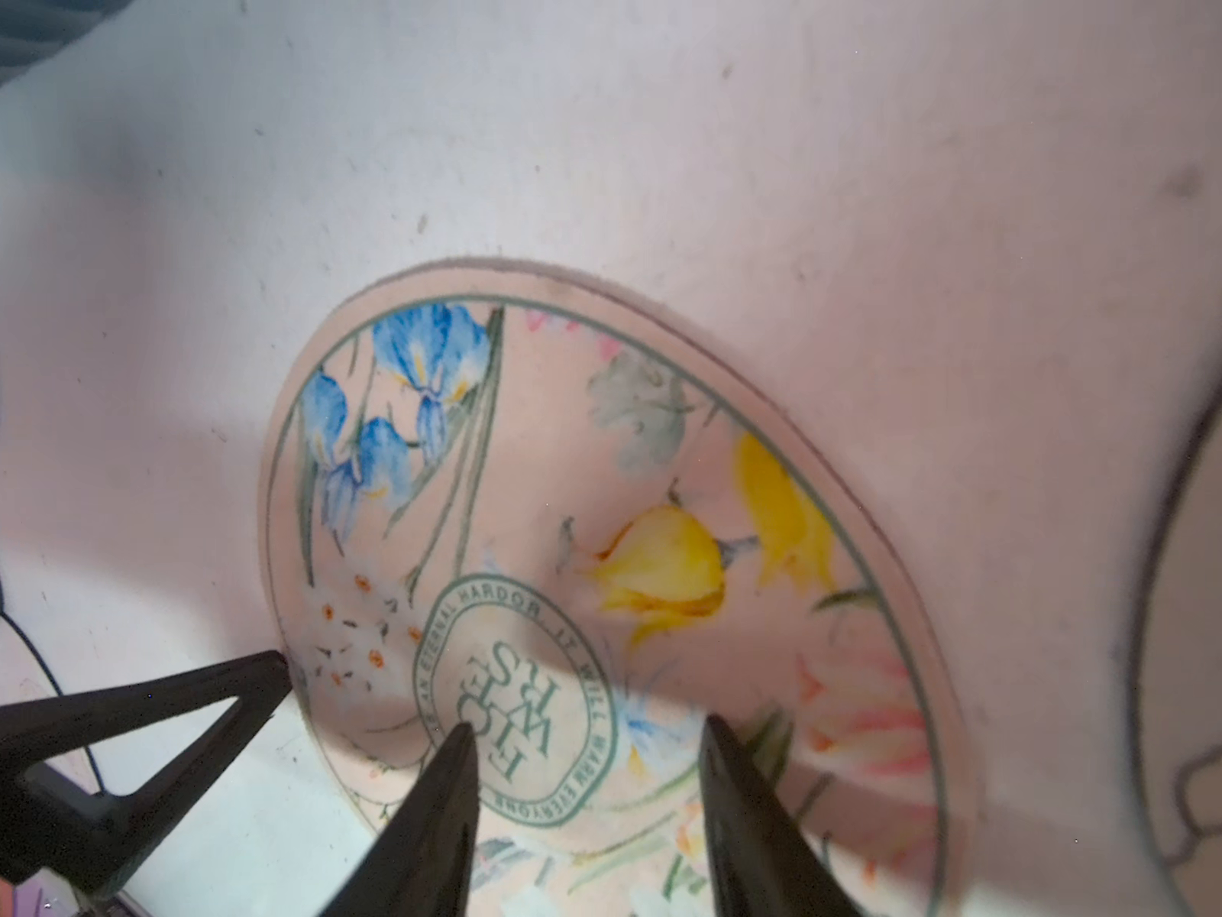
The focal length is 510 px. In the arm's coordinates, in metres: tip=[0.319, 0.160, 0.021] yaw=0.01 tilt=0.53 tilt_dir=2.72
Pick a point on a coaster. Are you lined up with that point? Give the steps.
Coaster: pixel (570, 555)
Where the gripper would land: (628, 705)
Offset right in the image: about -0.014 m
Offset up in the image: about 0.029 m
Image right, in the arm's axes = (cos(yaw), sin(yaw)) = (cos(0.01), sin(0.01)) = (1.000, 0.010)
Image up, in the arm's axes = (-sin(yaw), cos(yaw)) = (-0.010, 1.000)
Move = offset right * image right + offset up * image up = -0.014 * (1.000, 0.010) + 0.029 * (-0.010, 1.000) = (-0.014, 0.029) m
Target = tip + move = (0.319, 0.160) + (-0.014, 0.029) = (0.305, 0.189) m
Length of the move = sqrt((-0.014)^2 + 0.029^2) = 0.032 m
Lined up (within 0.02 m)? 0.032 >= 0.02, so no
